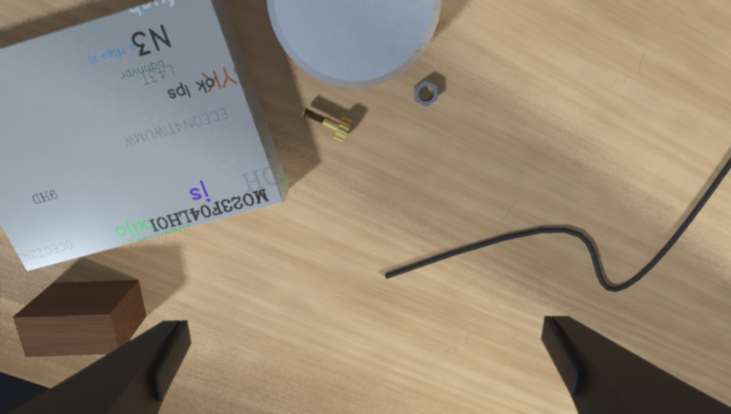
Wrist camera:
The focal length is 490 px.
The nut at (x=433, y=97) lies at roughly eleven inches from the camera.
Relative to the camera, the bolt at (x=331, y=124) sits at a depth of eleven inches.
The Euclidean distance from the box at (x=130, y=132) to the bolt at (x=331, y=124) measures four inches.
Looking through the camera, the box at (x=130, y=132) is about ten inches away.
